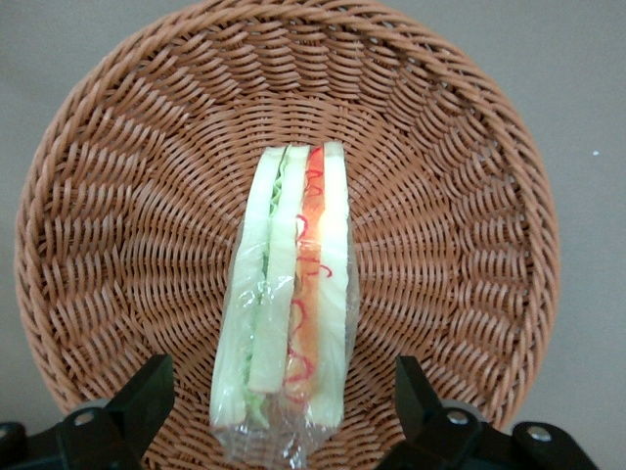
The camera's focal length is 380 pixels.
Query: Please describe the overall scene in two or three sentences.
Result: A sandwich in clear plastic wrapping lies inside a round, brown woven basket on a plain grey surface. Two black gripper fingers are visible at the lower left and lower right edges of the image.
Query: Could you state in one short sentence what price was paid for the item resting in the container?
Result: The photo does not show what price was paid for it.
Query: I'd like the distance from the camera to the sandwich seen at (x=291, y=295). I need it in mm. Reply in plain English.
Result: Looking through the camera, the sandwich seen at (x=291, y=295) is about 154 millimeters away.
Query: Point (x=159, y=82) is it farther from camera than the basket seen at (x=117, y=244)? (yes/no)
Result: no
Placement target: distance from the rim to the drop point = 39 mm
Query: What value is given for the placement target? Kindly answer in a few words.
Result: 39 mm
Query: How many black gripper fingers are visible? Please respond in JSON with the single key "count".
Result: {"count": 2}
